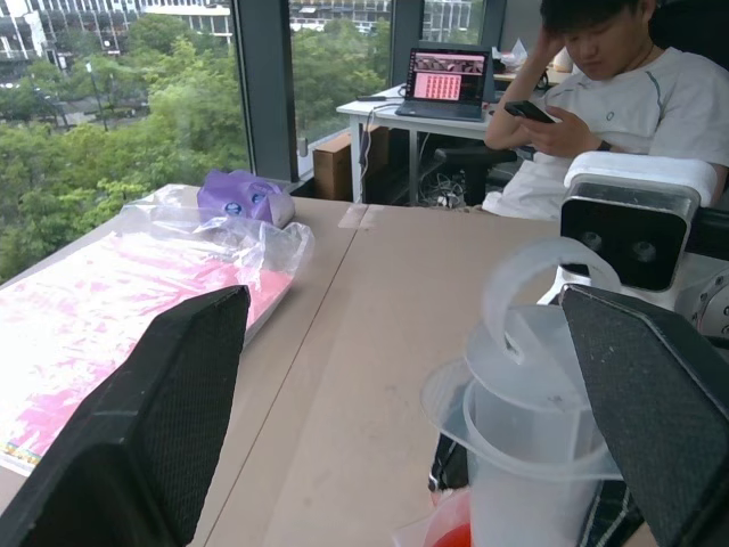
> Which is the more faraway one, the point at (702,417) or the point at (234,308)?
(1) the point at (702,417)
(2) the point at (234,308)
(2) the point at (234,308)
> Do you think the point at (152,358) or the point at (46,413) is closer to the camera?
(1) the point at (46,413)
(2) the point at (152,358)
(2) the point at (152,358)
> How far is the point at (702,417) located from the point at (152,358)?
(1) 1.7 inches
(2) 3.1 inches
(2) 3.1 inches
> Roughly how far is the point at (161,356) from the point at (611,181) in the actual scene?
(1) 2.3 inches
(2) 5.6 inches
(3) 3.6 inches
(2) 5.6 inches
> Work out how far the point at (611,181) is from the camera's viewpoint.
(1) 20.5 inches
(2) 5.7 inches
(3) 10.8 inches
(2) 5.7 inches
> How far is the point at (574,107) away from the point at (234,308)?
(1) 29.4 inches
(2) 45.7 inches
(2) 45.7 inches
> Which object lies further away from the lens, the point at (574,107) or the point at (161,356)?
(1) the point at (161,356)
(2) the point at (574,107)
(2) the point at (574,107)
